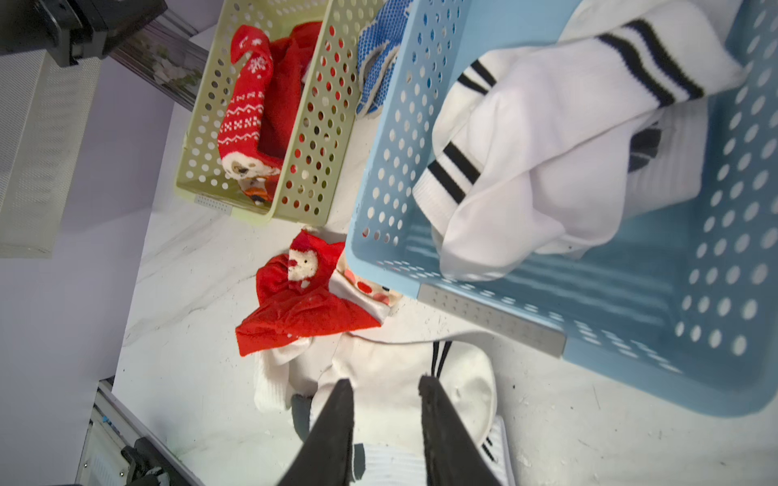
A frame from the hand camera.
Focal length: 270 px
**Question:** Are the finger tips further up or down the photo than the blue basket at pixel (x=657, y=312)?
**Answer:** The finger tips are further down in the photo.

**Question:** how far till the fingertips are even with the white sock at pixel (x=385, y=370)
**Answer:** Around 11.8 cm to go.

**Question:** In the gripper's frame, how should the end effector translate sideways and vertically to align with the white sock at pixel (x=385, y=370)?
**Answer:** Move the gripper 0.1 cm left and 13.5 cm down.

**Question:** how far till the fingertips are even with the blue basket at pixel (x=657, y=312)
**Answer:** Around 7.8 cm to go.

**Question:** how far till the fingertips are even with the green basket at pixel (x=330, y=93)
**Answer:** Around 25.5 cm to go.

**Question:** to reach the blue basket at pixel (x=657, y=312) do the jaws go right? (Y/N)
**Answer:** Y

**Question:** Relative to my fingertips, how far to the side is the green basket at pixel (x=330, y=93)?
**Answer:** My estimate is 5.8 cm left.

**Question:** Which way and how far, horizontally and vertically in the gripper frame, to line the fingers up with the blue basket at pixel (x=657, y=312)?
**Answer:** Move 17.8 cm right and 3.3 cm down.

